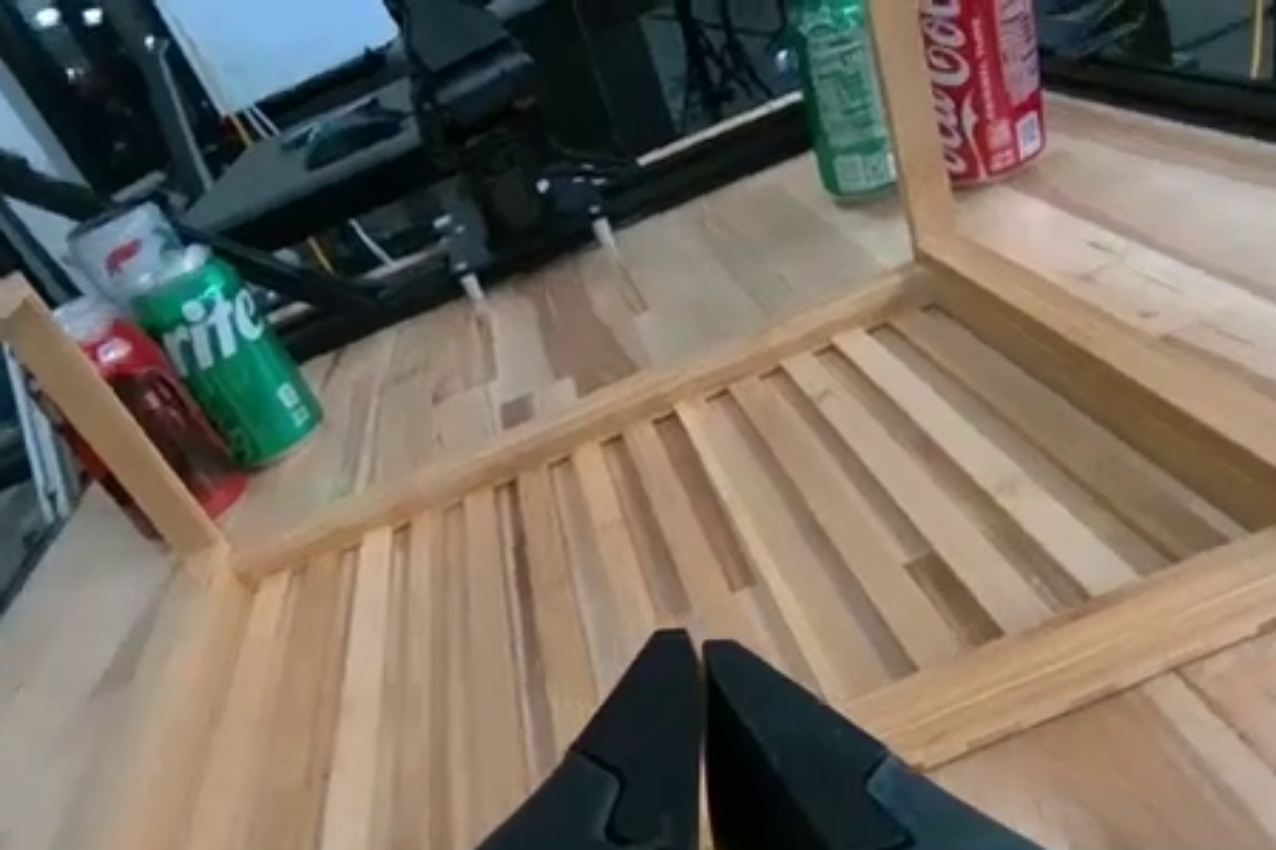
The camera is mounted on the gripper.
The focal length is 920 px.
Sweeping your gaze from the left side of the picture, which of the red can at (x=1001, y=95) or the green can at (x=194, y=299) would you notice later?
the red can
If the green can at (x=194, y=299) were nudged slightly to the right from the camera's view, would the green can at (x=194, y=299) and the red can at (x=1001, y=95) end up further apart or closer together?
closer together
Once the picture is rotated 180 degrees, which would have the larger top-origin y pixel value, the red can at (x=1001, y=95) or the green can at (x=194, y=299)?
the red can
